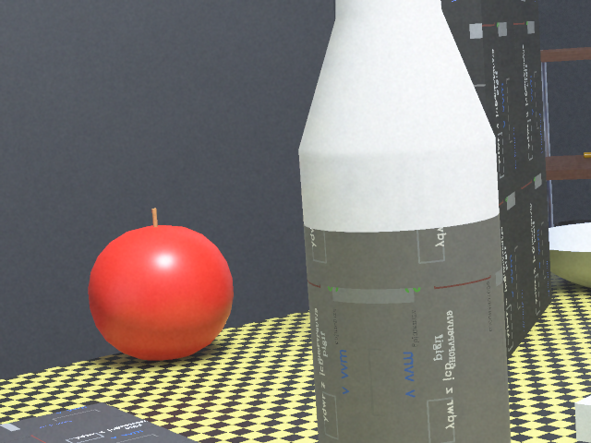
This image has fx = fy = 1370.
Out of pixel [201, 202] and pixel [157, 328], the one further from the camera is pixel [201, 202].
Out of pixel [442, 377] and pixel [320, 49], the one further from the camera is pixel [320, 49].
Out of pixel [380, 318] and pixel [541, 281], the one further from the camera is pixel [541, 281].
The picture puts pixel [451, 440] at a depth of 40.2 cm.
The estimated distance from pixel [442, 377] to pixel [380, 318] is 2.5 cm.
